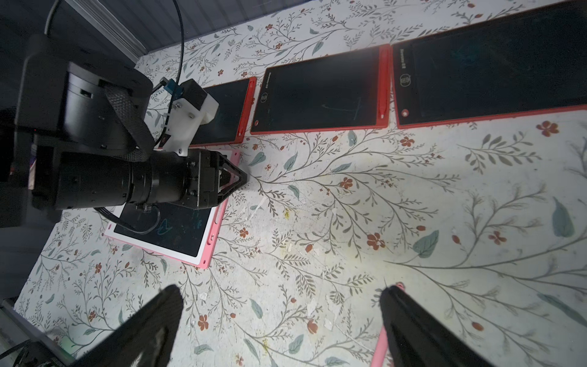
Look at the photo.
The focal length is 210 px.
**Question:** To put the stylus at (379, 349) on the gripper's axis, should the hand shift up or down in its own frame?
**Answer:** down

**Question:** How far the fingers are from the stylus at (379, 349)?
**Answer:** 17.7 cm

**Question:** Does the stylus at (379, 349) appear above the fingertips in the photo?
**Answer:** no

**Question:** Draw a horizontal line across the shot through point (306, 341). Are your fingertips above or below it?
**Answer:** above

